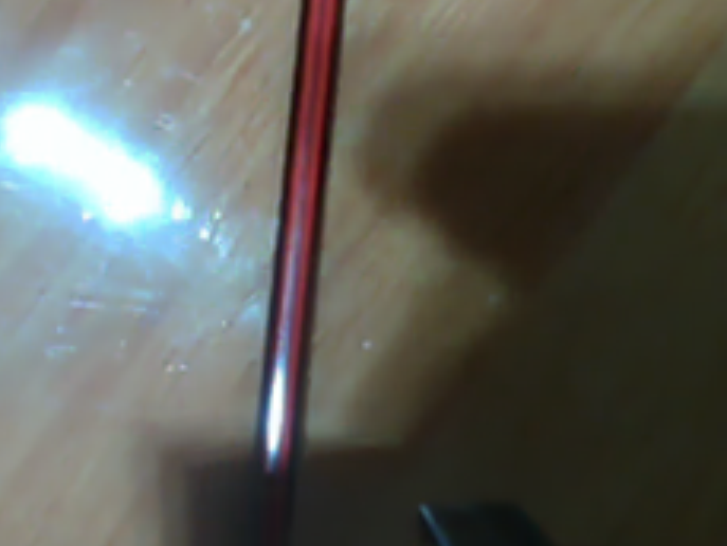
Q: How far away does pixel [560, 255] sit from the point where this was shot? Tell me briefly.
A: From the viewpoint of this photo, pixel [560, 255] is 10.4 in away.
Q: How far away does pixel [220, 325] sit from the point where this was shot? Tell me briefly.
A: From the viewpoint of this photo, pixel [220, 325] is 10.2 in away.
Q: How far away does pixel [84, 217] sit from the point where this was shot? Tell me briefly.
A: From the viewpoint of this photo, pixel [84, 217] is 10.0 in away.
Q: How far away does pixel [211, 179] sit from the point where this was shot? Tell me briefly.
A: From the viewpoint of this photo, pixel [211, 179] is 10.1 in away.
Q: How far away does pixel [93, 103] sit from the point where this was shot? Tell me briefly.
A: From the viewpoint of this photo, pixel [93, 103] is 9.9 in away.
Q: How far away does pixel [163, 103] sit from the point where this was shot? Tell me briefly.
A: From the viewpoint of this photo, pixel [163, 103] is 10.0 in away.
